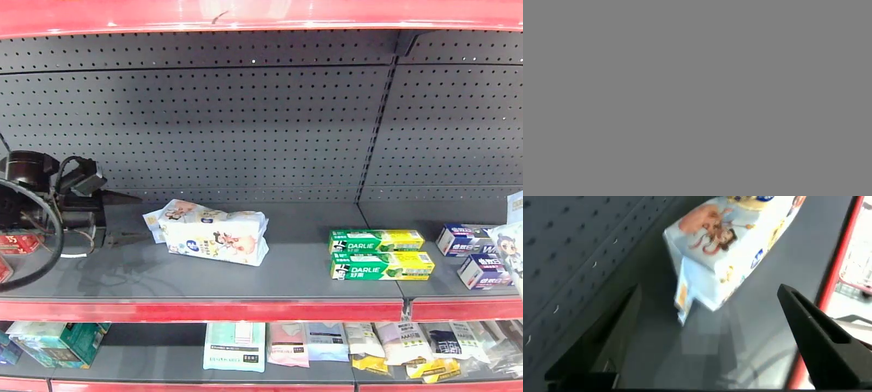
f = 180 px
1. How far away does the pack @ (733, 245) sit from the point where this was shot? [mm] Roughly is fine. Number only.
161
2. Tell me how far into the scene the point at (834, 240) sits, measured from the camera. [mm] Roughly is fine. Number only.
263
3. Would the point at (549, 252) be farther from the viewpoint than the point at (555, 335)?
No.
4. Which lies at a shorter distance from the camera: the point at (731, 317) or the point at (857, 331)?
point at (731, 317)
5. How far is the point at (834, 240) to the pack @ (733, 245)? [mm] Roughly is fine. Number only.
200
